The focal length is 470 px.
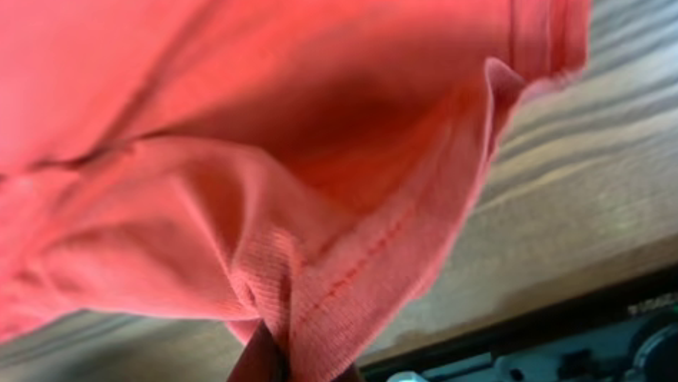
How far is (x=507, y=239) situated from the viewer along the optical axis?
26.8 cm

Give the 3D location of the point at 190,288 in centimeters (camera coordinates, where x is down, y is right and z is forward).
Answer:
(5.4, -8.3, 25.7)

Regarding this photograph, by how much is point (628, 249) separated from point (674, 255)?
0.078ft

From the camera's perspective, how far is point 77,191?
0.262 metres

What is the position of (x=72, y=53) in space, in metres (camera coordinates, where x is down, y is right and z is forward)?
(-0.070, -0.137, 0.224)

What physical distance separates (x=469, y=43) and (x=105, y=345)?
1.089 feet

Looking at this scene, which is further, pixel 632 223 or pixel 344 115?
pixel 632 223

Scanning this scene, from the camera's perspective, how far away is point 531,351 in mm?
274

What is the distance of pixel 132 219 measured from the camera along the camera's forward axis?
0.838 ft

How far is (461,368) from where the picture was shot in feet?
0.982

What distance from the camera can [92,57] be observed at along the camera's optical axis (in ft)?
0.737

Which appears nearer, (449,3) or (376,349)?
(449,3)

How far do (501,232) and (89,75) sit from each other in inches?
9.35

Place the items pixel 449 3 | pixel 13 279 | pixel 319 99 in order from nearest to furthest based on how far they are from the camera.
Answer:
pixel 449 3 < pixel 319 99 < pixel 13 279

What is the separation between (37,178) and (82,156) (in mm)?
34

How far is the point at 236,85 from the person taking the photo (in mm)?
226

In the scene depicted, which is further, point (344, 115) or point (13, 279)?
point (13, 279)

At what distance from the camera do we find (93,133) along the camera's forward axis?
24.7 cm

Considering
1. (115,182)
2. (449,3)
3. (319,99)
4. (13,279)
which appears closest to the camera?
(449,3)

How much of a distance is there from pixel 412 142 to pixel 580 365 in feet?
0.551

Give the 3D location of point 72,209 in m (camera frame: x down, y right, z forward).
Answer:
(0.011, -0.160, 0.267)

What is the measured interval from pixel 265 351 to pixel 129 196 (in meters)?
0.208

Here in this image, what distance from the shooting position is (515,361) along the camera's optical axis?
27.9 centimetres
